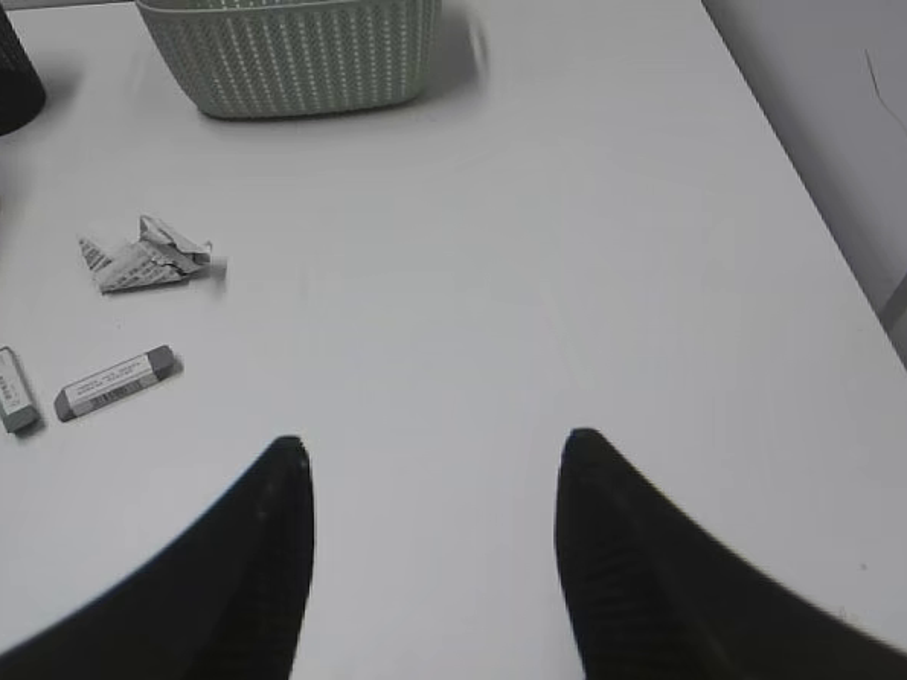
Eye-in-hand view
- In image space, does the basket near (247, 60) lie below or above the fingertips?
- In the 2D image, the basket near (247, 60) is above the fingertips.
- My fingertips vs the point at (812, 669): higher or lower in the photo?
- In the photo, the fingertips appear higher than the point at (812, 669).
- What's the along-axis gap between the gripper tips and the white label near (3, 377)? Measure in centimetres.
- The white label near (3, 377) is 25.5 cm ahead.
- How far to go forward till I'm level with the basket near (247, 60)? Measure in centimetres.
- Roughly 42.4 cm ahead of the tips.
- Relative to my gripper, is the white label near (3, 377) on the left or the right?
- Left, judging by the image.
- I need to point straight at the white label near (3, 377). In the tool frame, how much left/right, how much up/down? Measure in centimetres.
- The gripper should go 22.1 cm to the left and 10.8 cm down.
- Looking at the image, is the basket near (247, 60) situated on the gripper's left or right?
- left
